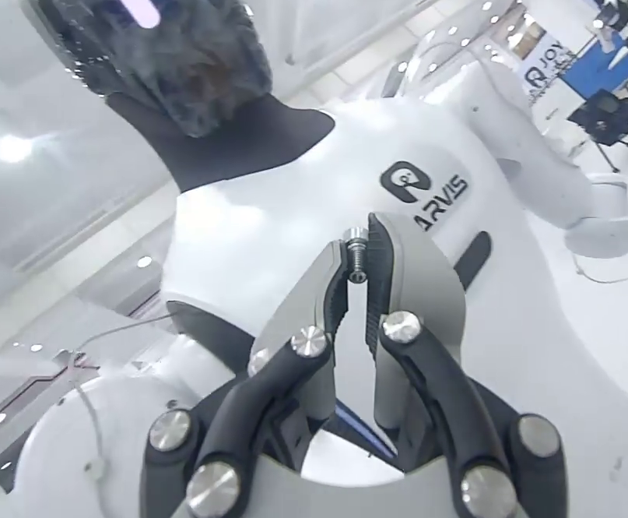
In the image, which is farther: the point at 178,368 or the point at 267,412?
the point at 178,368

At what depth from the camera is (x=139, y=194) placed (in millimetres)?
4753

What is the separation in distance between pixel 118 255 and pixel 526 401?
4.919 meters

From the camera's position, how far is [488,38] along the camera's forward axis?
5.485m

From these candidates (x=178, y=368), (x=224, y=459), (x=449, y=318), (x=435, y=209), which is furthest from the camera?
(x=178, y=368)

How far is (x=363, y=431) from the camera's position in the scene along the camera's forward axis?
261mm

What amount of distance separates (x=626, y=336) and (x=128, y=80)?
2.317 metres

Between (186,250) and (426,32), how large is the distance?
19.550 feet

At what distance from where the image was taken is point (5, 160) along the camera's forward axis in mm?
3430

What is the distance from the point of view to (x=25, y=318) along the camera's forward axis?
442.0cm

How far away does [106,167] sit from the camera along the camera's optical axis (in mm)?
4166

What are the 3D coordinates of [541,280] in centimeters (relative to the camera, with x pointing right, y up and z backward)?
(20.4, -1.9, -31.1)

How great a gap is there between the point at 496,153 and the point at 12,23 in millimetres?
3671

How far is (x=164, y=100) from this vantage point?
0.294 m

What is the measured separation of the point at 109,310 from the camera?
5.008 metres

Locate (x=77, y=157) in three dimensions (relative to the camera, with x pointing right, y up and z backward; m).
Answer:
(-2.359, 1.029, -3.864)

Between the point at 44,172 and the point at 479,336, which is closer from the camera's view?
the point at 479,336
